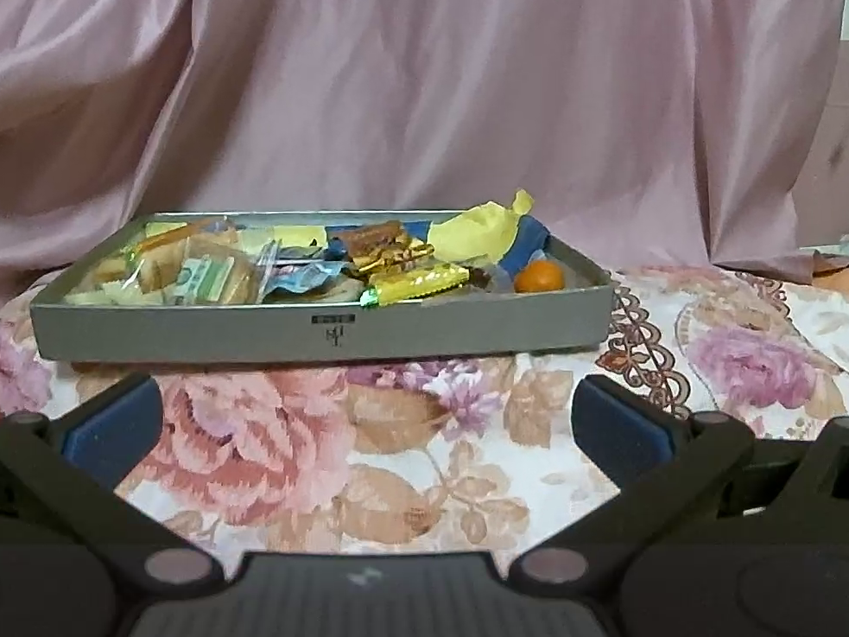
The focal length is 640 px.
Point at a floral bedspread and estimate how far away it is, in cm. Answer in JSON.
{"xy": [449, 455], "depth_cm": 33.9}
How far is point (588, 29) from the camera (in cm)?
58.5
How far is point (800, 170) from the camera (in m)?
0.648
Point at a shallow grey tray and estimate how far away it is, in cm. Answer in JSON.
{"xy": [207, 330], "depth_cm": 33.3}
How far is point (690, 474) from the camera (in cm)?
7.0
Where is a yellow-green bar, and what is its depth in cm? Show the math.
Pixel: (419, 284)
Edges: (363, 294), (467, 270)
Size in the image = √((467 − 363)² + (294 − 270)²) = 107 px
Actual size ≈ 5.6 cm
Distance from the camera = focal length × actual size / size in the image = 640 × 5.6 / 107 = 33.5 cm
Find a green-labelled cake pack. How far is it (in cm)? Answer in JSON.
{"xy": [207, 278], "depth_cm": 35.5}
